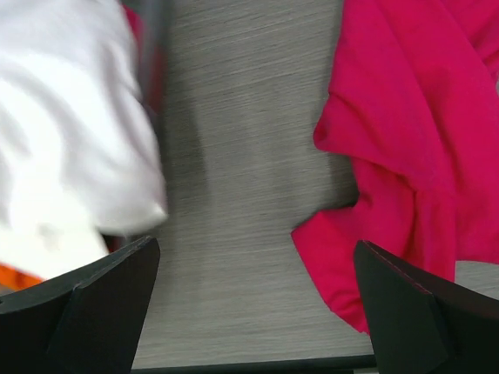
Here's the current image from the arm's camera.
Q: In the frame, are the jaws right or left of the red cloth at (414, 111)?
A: Left.
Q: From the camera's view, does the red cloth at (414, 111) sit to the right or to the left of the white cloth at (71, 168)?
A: Right.
